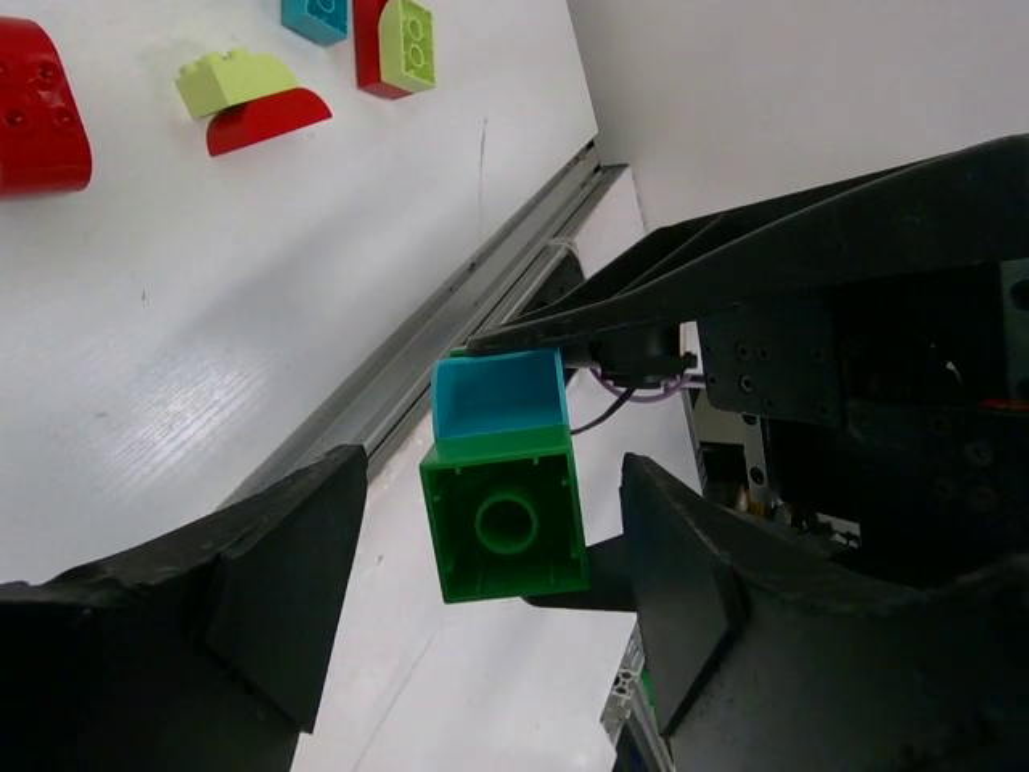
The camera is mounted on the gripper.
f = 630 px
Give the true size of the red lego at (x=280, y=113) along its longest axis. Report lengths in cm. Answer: 6.3 centimetres
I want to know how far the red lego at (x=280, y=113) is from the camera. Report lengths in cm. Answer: 32.4 centimetres
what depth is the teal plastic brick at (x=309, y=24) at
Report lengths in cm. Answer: 35.6 centimetres
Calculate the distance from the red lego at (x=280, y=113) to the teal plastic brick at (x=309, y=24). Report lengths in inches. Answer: 2.9 inches
